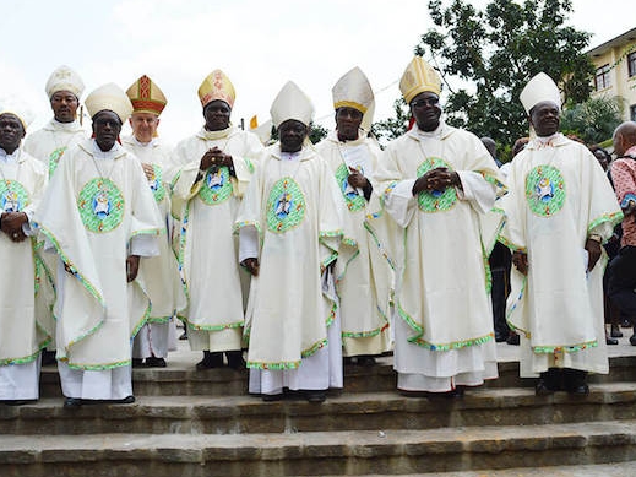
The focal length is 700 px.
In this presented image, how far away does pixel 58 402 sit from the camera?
17.5 feet

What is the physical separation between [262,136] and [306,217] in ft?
7.85

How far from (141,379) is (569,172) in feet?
12.2

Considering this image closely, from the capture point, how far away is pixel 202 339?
18.6 feet

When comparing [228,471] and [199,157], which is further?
[199,157]

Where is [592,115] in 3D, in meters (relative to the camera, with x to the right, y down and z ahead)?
(9.49, -4.24, 23.88)

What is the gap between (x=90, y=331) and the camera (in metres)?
5.10

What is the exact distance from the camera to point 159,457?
466cm

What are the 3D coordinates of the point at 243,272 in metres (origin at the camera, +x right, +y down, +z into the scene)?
(-0.62, 0.29, 5.85)

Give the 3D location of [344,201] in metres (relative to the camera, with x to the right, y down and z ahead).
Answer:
(0.22, -0.30, 5.78)

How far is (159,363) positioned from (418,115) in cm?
297

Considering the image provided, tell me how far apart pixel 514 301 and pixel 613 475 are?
1.44 meters

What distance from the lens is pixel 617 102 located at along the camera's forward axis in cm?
2564

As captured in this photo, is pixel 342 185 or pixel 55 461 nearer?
pixel 55 461

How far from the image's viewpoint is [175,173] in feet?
19.5

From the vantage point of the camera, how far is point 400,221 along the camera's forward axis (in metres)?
5.32

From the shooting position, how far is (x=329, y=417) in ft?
16.8

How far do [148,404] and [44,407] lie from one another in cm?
75

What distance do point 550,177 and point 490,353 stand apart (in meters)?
1.44

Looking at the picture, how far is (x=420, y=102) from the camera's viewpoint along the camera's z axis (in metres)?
5.41

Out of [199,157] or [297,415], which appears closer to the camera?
[297,415]
